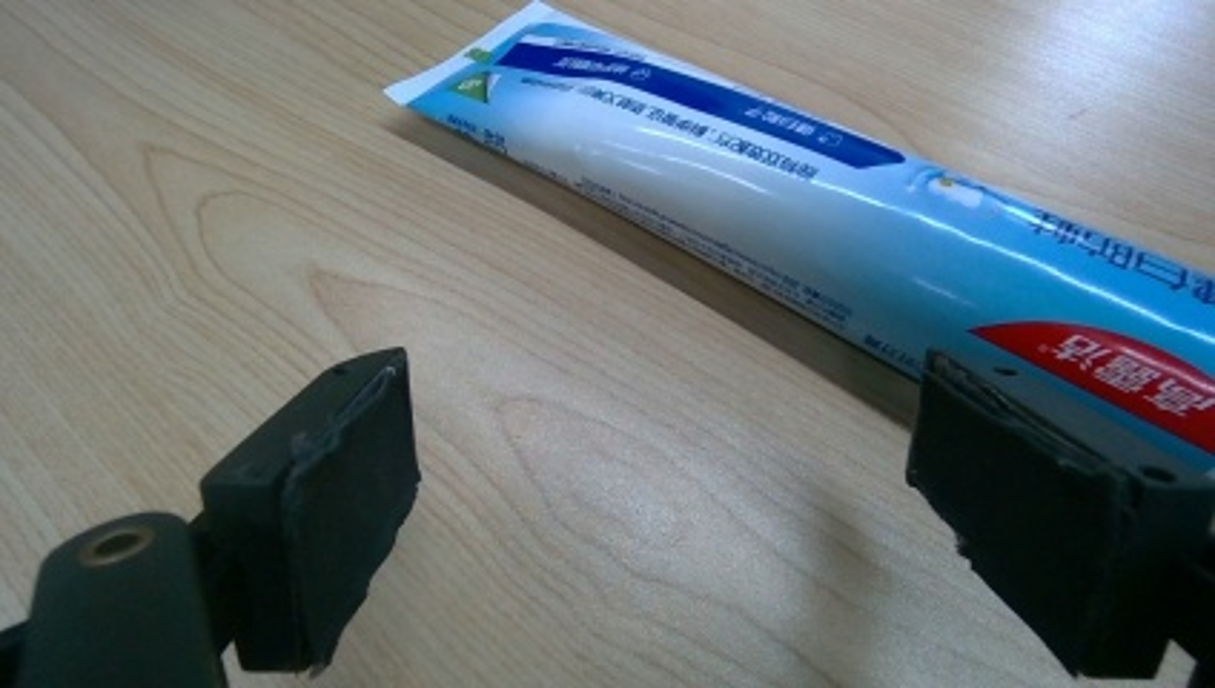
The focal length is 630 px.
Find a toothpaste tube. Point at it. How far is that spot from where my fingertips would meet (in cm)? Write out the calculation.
Where the fingertips would meet: at (655, 379), depth ~ 11.2 cm
Toothpaste tube: at (901, 250), depth ~ 11.2 cm
Forward = object depth - fingertip depth = 11.2 - 11.2 = 0.0 cm
Right of the fingertips ~ 4.4 cm
Down from the fingertips ~ -2.3 cm
Straight-line distance = sqrt(forward**2 + right**2 + down**2) = sqrt(0.0**2 + 4.4**2 + (-2.3)**2) = 5.0 cm
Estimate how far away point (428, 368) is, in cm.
13.3
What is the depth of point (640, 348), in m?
0.136
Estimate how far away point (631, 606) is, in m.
0.109
